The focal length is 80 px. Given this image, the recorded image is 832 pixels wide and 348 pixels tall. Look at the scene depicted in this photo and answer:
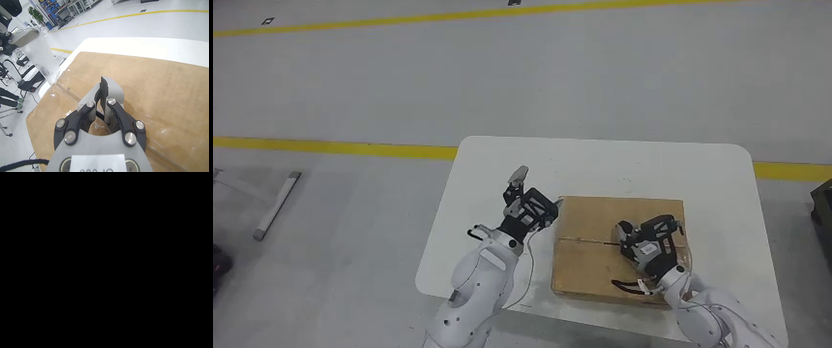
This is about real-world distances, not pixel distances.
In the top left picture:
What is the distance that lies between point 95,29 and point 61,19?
11.005ft

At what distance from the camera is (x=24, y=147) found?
1112 millimetres

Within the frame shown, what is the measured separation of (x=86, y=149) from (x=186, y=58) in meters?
0.39

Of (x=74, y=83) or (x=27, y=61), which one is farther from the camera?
(x=27, y=61)

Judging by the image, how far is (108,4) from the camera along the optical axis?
2802mm

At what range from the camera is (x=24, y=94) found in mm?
1876

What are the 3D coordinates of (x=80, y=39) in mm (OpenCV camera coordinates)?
(-715, -1313, 2194)

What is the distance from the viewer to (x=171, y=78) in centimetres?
10.1

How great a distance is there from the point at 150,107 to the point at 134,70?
6.2 cm

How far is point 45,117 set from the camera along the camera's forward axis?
0.16 m

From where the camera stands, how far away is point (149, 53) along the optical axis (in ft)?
1.10

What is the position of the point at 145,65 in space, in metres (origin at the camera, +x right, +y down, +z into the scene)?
(0.064, -0.033, 0.126)

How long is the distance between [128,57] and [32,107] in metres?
2.07

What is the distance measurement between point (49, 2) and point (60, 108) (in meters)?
6.92

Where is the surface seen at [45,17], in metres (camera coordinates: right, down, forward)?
(-3.750, -4.367, 4.473)

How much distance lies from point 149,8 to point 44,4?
19.492 ft

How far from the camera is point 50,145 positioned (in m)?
0.12

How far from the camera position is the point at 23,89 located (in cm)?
157.4

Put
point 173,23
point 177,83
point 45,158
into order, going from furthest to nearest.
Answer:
point 173,23 → point 45,158 → point 177,83

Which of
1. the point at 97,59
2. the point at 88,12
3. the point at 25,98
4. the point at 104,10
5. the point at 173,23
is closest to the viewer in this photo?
the point at 97,59

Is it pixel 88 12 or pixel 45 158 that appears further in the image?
pixel 88 12

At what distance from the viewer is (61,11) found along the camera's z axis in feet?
12.15

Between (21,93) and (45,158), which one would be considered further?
(21,93)
